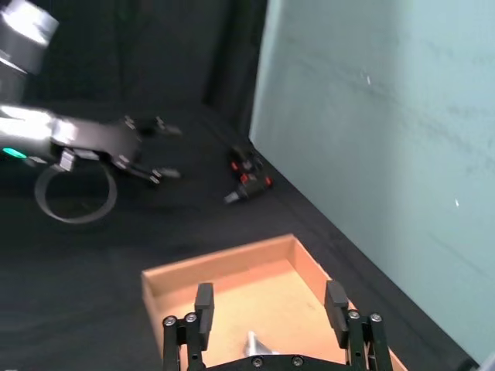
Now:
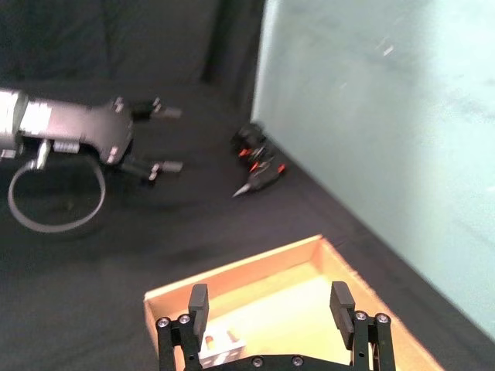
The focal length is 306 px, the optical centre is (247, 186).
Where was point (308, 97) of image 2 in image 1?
[301, 120]
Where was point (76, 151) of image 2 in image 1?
[96, 158]
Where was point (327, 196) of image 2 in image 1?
[308, 206]
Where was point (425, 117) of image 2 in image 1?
[400, 139]
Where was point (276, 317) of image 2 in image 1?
[253, 300]
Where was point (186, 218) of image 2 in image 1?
[182, 219]
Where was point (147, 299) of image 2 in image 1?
[144, 276]
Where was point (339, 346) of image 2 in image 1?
[305, 326]
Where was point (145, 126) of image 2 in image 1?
[151, 140]
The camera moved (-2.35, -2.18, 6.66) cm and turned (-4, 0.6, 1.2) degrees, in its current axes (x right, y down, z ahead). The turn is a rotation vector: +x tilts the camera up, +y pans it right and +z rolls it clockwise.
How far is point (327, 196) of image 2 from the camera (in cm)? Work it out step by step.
Match in image 1: (308, 206)
Lens distortion: small
With the camera's turn undone = (308, 206) rotated by (4, -0.6, -1.2) degrees = (305, 183)
Parallax in x = 305 - 327 = -22 px
Pixels from centre = 305 - 247 = 58 px
Depth = (focal length * move right - pixels from centre * move ahead) / parallax = (306 * (-2.35) - 58 * 6.66) / (-22) = (-719.1 - 386.28) / (-22) = -1105.38 / (-22) = 50.2 cm
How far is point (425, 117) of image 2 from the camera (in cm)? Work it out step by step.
Match in image 1: (400, 139)
Lens distortion: small
With the camera's turn undone = (400, 139) rotated by (4, -0.6, -1.2) degrees = (397, 114)
Parallax in x = 397 - 425 = -28 px
Pixels from centre = 397 - 247 = 150 px
Depth = (focal length * move right - pixels from centre * move ahead) / parallax = (306 * (-2.35) - 150 * 6.66) / (-28) = (-719.1 - 999) / (-28) = -1718.1 / (-28) = 61.4 cm
